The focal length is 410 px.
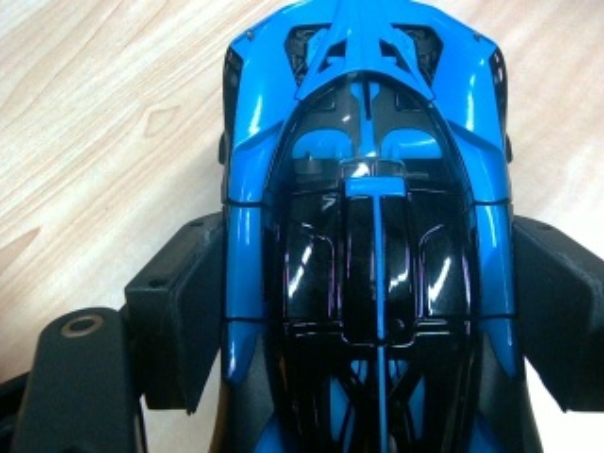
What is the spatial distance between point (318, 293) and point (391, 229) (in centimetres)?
1.9

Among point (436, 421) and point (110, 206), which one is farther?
point (110, 206)

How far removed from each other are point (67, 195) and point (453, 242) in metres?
0.182

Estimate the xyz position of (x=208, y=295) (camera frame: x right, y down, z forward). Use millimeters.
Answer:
(-18, 13, 80)

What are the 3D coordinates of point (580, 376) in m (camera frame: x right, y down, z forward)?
(0.048, 0.026, 0.067)

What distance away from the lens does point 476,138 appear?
8.6 centimetres

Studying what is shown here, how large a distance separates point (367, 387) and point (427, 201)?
0.128 ft

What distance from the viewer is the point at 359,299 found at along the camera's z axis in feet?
0.256

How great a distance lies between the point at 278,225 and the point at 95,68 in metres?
0.185

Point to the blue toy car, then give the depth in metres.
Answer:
[365, 216], 0.080 metres

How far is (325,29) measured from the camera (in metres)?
0.095

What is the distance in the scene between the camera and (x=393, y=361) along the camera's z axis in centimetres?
7.7

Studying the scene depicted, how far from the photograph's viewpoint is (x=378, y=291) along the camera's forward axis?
7.7 centimetres

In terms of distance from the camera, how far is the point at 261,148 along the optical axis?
0.089 m

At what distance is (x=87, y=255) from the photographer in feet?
0.610

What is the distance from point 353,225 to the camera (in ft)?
0.265

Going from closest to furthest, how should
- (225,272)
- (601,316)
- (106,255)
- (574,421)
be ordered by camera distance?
(601,316) → (225,272) → (574,421) → (106,255)

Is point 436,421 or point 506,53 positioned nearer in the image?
point 436,421
